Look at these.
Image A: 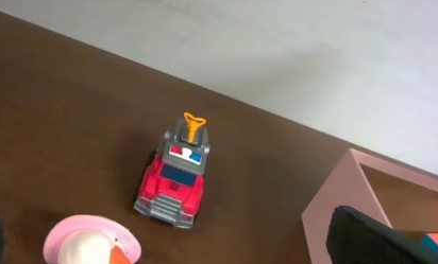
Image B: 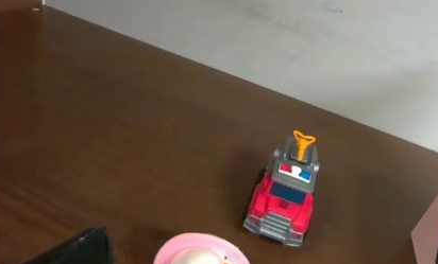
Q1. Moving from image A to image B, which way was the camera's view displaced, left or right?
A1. left

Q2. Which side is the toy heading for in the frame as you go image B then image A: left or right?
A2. left

